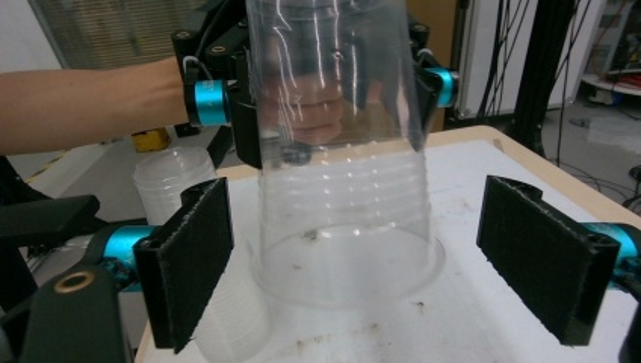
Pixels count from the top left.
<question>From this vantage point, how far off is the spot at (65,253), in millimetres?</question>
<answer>Approx. 1516mm.</answer>
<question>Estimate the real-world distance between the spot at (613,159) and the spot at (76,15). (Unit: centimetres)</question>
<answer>Approx. 335.4cm.</answer>
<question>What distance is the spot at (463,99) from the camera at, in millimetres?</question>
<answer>Approx. 2091mm.</answer>
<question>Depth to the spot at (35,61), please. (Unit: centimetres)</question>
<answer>Approx. 211.1cm.</answer>
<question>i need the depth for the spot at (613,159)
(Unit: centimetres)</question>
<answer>Approx. 172.6cm.</answer>
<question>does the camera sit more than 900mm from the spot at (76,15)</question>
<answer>Yes.</answer>
